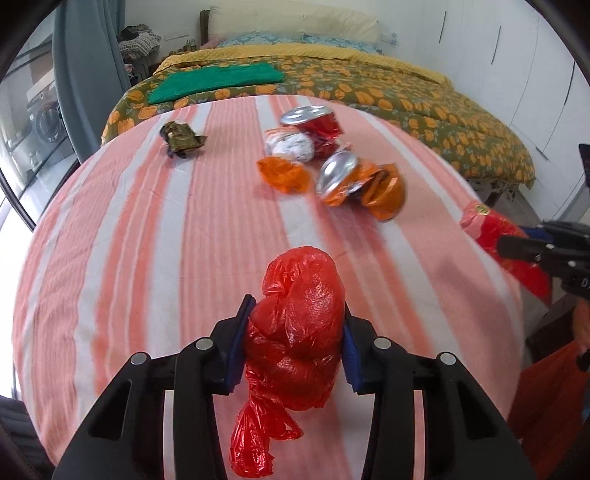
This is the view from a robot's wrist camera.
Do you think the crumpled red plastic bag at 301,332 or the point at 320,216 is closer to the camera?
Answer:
crumpled red plastic bag at 301,332
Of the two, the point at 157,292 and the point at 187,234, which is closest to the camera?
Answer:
point at 157,292
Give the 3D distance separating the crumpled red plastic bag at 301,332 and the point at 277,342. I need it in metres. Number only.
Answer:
0.011
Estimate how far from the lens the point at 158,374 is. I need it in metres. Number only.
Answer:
0.061
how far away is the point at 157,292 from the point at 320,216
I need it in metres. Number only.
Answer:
0.147
